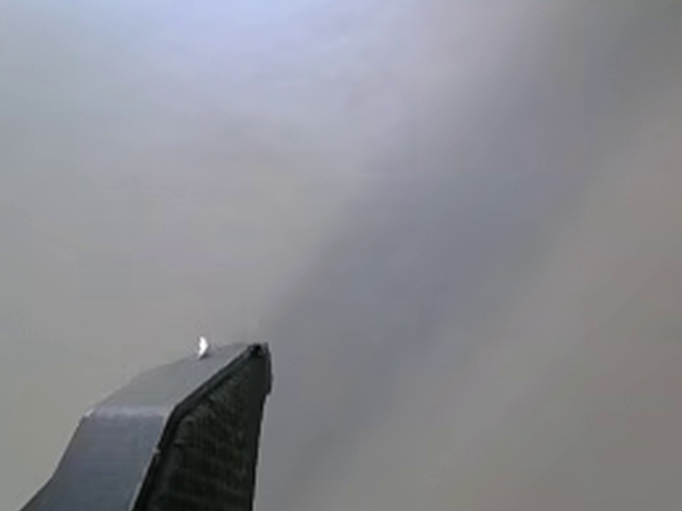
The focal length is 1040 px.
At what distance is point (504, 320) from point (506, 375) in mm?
23

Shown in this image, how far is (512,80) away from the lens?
0.42m

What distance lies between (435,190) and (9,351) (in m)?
0.18

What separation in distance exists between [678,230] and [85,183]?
27.1 centimetres

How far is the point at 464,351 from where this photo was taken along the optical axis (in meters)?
0.33

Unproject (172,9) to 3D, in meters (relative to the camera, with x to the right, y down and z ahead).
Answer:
(-0.089, -0.131, 0.571)

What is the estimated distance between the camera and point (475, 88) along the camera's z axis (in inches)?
16.76

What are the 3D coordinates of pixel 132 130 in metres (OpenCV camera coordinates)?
(-0.097, -0.058, 0.499)

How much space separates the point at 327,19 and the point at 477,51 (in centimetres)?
9.3

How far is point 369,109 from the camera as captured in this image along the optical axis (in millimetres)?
442

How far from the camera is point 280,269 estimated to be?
393 millimetres

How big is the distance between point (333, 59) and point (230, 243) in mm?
113

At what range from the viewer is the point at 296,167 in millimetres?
433

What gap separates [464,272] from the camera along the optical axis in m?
0.36

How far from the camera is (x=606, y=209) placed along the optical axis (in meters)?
0.35

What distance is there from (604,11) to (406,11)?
3.82 inches

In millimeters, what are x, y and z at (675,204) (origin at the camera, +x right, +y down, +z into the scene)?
(111, -17, 341)

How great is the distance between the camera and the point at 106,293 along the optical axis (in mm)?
424
